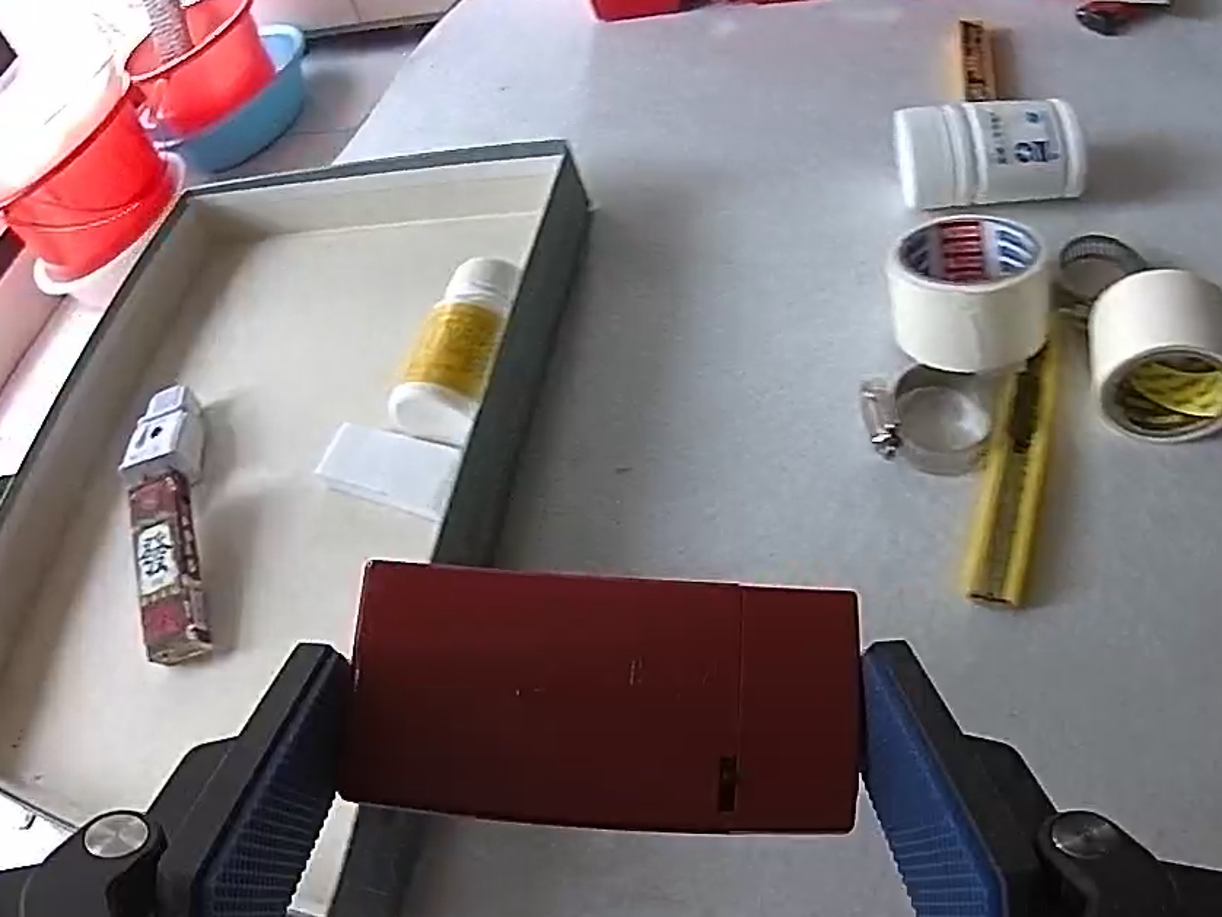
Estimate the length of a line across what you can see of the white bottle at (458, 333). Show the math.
Real span ≈ 6.6 cm
Endpoints: (420, 437), (487, 258)
Apparent span = √((487 − 420)² + (437 − 258)²) = 191 px
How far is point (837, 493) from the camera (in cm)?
26.4
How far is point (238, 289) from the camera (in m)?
0.390
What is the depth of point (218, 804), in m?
0.076
